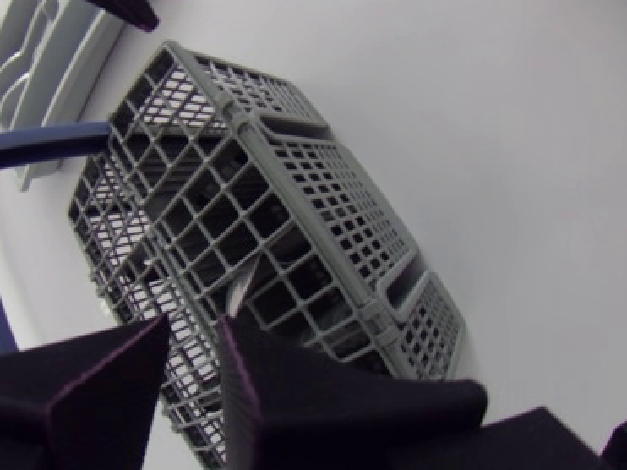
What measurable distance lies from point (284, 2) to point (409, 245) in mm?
196

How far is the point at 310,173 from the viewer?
0.181 meters

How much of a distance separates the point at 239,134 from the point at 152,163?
0.207 ft

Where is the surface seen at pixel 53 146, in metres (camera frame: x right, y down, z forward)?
(-0.127, -0.045, 0.154)

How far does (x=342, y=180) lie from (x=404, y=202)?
0.188 feet

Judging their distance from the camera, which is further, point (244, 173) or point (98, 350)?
point (244, 173)

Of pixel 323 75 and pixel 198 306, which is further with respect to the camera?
pixel 323 75

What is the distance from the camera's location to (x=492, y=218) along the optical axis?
220 millimetres

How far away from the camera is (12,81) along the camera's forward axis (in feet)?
1.387

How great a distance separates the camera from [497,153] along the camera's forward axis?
21.2 centimetres

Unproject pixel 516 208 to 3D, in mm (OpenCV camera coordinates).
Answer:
(127, -14, 213)

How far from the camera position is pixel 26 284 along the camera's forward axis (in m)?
0.549

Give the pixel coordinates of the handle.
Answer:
[234, 300]

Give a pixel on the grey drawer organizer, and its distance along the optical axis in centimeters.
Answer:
[36,24], 38.5 centimeters

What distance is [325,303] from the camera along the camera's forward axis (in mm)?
151

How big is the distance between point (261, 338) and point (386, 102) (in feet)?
0.653

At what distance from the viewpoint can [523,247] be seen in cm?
21.4

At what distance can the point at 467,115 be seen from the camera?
21.6cm

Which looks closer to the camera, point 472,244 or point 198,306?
point 198,306
